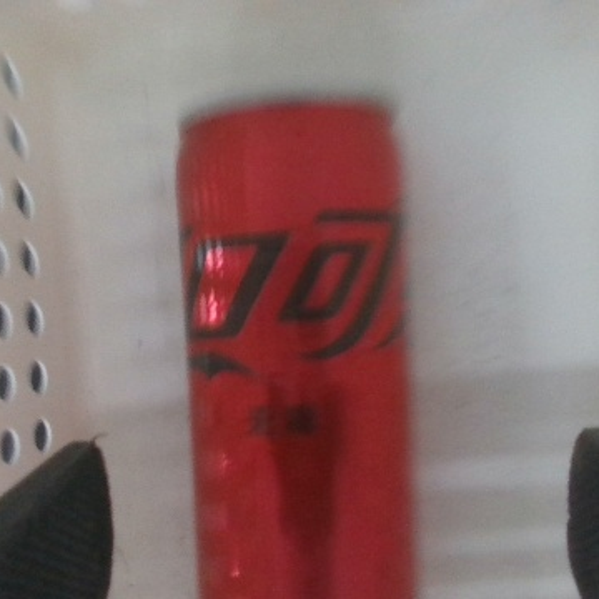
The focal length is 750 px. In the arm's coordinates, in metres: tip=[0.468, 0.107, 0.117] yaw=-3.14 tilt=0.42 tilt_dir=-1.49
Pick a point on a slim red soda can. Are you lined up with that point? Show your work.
Slim red soda can: at (288, 335)
Going straight down, the gripper lands at: (346, 436)
Offset right in the image ≈ -0.012 m
Offset up in the image ≈ 0.024 m
Image right, in the arm's axes = (cos(yaw), sin(yaw)) = (cos(-3.14), sin(-3.14)) = (-1.000, -0.002)
Image up, in the arm's axes = (-sin(yaw), cos(yaw)) = (0.002, -1.000)
Move = offset right * image right + offset up * image up = -0.012 * (-1.000, -0.002) + 0.024 * (0.002, -1.000) = (0.012, -0.024) m
Target = tip + move = (0.468, 0.107) + (0.012, -0.024) = (0.480, 0.083) m
Length of the move = sqrt(0.012^2 + (-0.024)^2) = 0.027 m
Lined up (within 0.02 m)? 0.027 >= 0.02, so no
